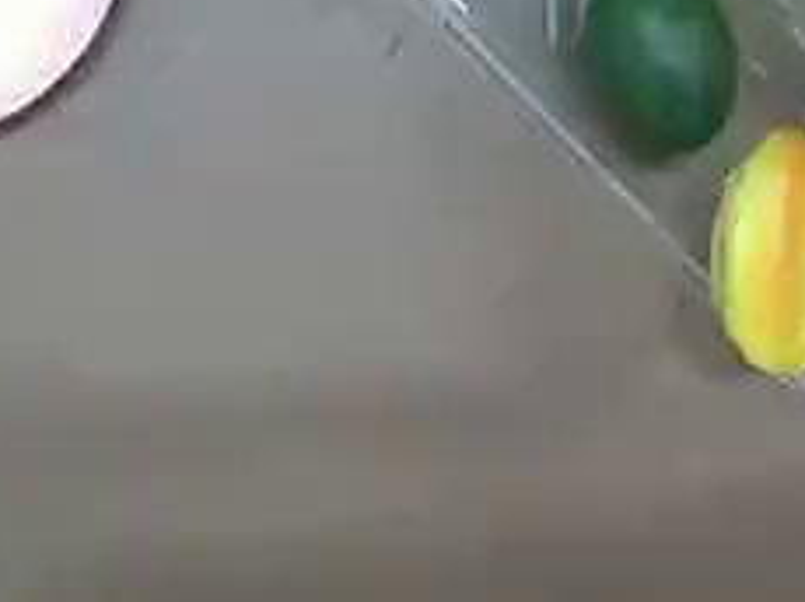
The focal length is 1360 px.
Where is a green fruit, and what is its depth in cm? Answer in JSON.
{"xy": [656, 33], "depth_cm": 53.6}
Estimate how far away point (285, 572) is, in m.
0.661
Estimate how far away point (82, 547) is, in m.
0.657
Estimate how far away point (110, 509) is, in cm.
65.4
